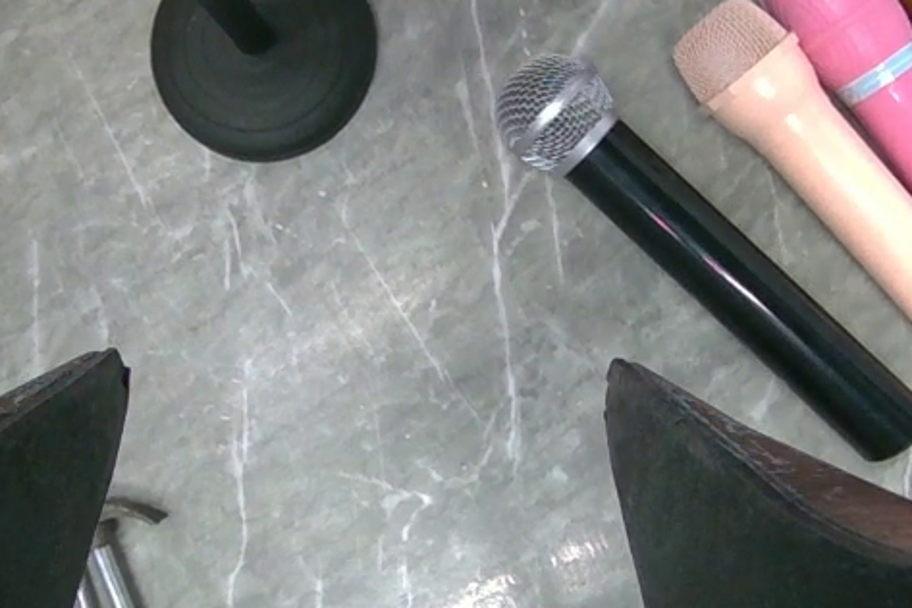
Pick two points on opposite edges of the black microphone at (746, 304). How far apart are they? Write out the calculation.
Physical span ≈ 23.3 cm
Opposite edges: (516, 73), (895, 453)
Span in pixels = √((895 − 516)² + (453 − 73)²) = 537 px
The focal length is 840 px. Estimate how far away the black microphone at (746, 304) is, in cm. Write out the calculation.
Distance from the camera = focal length × physical span / span in pixels = 840 × 23.3 / 537 = 36.4 cm
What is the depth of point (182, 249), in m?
0.412
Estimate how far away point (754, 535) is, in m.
0.087
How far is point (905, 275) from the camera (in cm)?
35.6
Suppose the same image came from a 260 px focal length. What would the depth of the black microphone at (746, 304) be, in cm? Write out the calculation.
Distance from the camera = focal length × physical span / span in pixels = 260 × 23.3 / 537 = 11.3 cm
